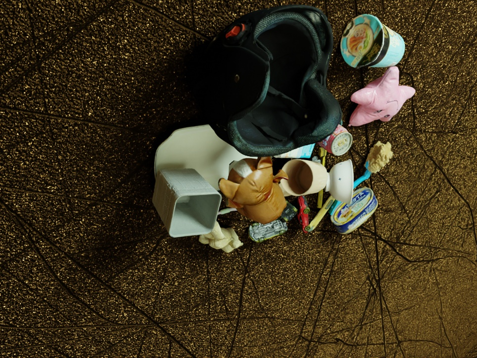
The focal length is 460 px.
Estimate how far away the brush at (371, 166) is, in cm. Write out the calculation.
Opposite edges: (391, 147), (328, 210)
True size parallel to the image plane ≈ 24.3 cm
Size in pixels = √((391 − 328)² + (210 − 147)²) = 89 px
Distance = focal length × true size / size in pixels = 460 × 24.3 / 89 = 125.6 cm
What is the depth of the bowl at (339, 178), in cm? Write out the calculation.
Opposite edges: (348, 159), (346, 203)
True size parallel to the image plane ≈ 11.4 cm
Size in pixels = √((348 − 346)² + (203 − 159)²) = 44 px
Distance = focal length × true size / size in pixels = 460 × 11.4 / 44 = 119.2 cm
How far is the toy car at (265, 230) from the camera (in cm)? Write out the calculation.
Opposite edges: (248, 234), (287, 227)
True size parallel to the image plane ≈ 10.0 cm
Size in pixels = √((287 − 248)² + (234 − 227)²) = 40 px
Distance = focal length × true size / size in pixels = 460 × 10.0 / 40 = 115.0 cm
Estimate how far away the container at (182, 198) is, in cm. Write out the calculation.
Opposite edges: (152, 200), (221, 200)
True size parallel to the image plane ≈ 13.0 cm
Size in pixels = 221 − 152 = 69 px
Distance = focal length × true size / size in pixels = 460 × 13.0 / 69 = 86.7 cm
